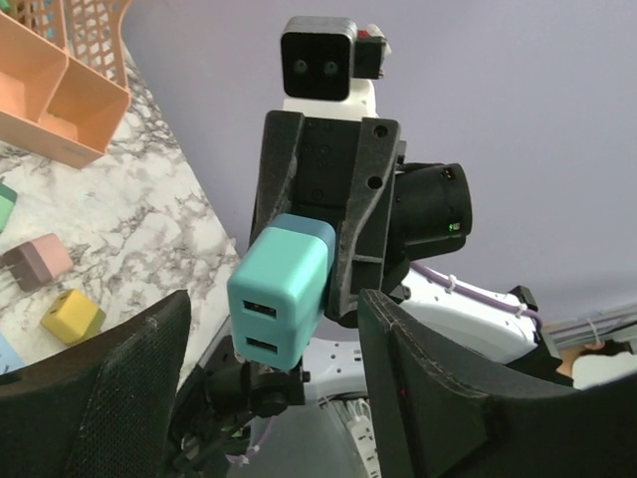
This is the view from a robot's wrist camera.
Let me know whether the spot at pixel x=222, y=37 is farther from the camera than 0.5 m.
Yes

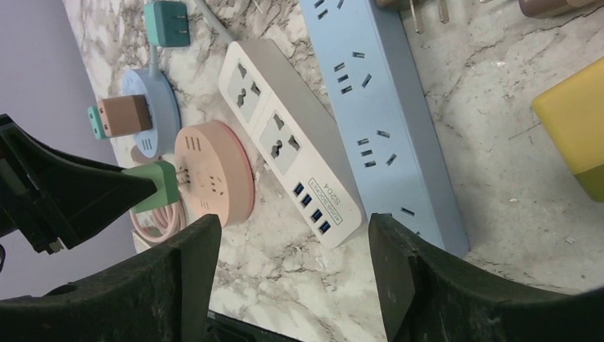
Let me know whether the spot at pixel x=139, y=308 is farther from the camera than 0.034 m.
Yes

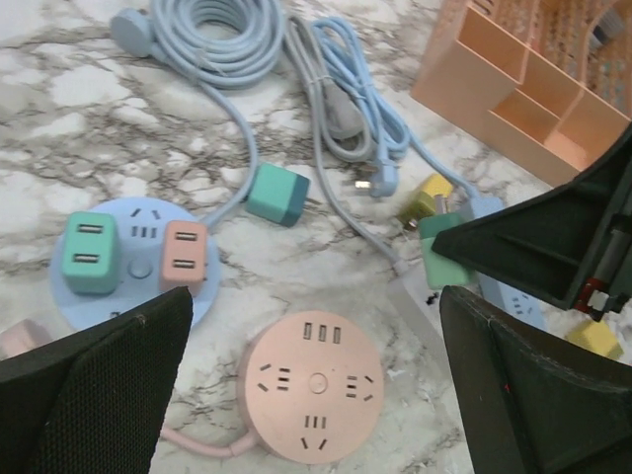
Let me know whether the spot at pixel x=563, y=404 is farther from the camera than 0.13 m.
No

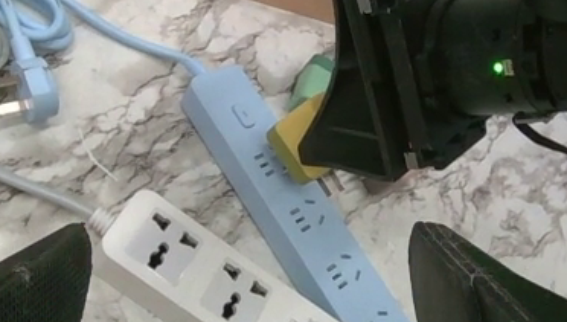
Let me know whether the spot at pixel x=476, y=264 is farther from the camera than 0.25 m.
No

